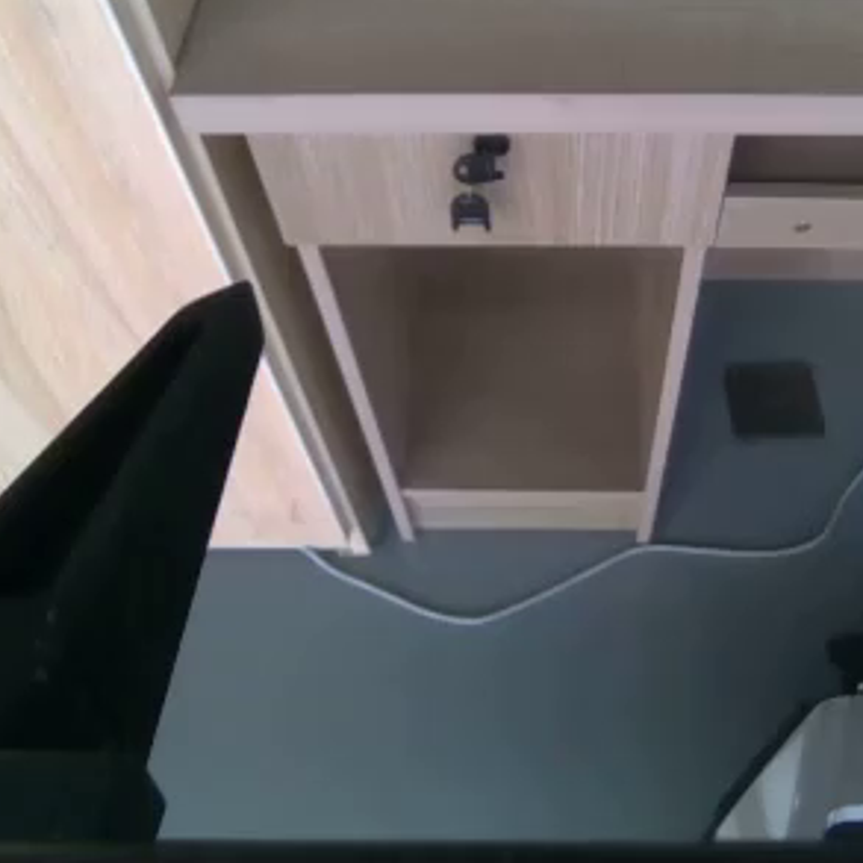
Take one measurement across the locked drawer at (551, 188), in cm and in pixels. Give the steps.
Real size ≈ 29.7 cm
Edges: (266, 188), (723, 188)
Apparent size = 723 - 266 = 457 px
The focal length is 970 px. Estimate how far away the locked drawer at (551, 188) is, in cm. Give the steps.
Distance = focal length × real size / apparent size = 970 × 29.7 / 457 = 63.0 cm
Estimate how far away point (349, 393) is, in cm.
87.9
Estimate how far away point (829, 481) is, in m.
1.20
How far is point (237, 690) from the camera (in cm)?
107.7
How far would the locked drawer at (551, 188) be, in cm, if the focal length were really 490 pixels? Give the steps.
Distance = focal length × real size / apparent size = 490 × 29.7 / 457 = 31.8 cm
